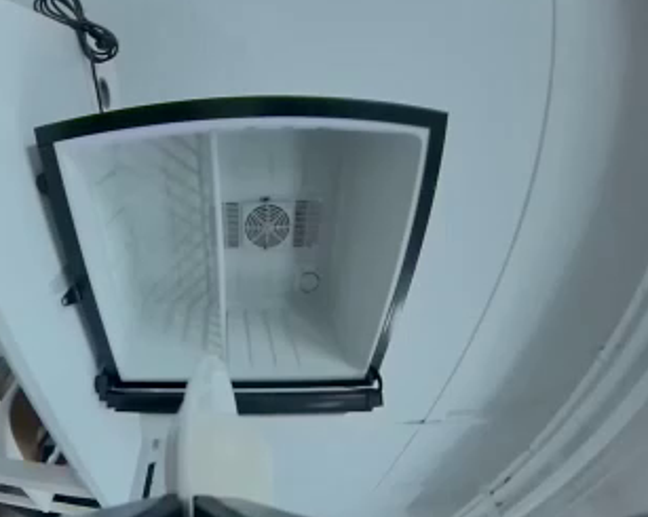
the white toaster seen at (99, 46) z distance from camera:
Not in frame
small white fridge visible:
Yes
lens-to-point (201, 138) distance:
20 inches
